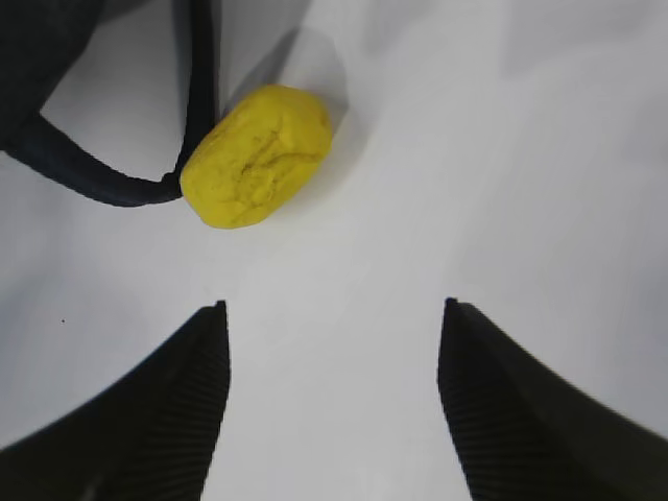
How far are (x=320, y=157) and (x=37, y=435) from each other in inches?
5.99

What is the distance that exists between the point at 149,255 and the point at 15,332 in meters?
0.10

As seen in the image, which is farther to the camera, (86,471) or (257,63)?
(257,63)

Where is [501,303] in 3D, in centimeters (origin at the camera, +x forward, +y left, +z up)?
(22.3, -7.2, -3.1)

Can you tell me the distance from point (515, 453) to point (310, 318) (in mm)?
170

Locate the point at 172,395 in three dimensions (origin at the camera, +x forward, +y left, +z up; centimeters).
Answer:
(8.4, 2.7, -2.7)

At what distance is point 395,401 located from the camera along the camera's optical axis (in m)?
0.24

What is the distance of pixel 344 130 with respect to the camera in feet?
0.75

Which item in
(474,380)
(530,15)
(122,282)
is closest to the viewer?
(474,380)

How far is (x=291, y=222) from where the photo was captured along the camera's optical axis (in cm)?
23.8

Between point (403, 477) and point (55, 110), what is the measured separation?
0.25 metres

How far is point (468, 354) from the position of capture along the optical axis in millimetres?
100

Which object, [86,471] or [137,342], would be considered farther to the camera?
[137,342]

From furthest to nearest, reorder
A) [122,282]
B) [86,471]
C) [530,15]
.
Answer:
[122,282], [530,15], [86,471]

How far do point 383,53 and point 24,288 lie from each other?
22.3cm

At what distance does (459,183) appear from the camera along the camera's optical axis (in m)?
0.22

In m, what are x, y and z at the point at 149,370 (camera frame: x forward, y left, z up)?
(0.088, 0.032, -0.024)

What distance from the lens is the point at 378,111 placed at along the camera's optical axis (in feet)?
0.73

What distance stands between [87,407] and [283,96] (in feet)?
0.46

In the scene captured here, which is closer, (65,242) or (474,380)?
(474,380)

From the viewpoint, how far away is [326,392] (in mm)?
247

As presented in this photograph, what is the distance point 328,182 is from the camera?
0.762ft

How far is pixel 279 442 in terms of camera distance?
25.7cm
